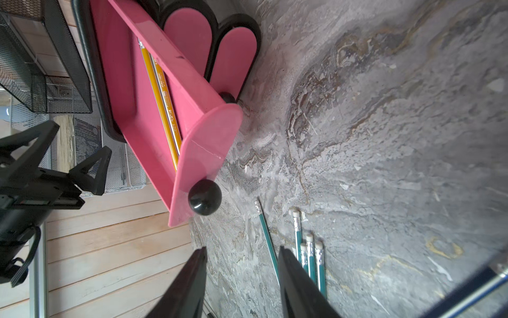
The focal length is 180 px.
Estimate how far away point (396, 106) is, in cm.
12.0
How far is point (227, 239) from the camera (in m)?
0.39
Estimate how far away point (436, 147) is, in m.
0.11
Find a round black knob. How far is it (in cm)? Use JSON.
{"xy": [204, 197], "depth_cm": 15.1}
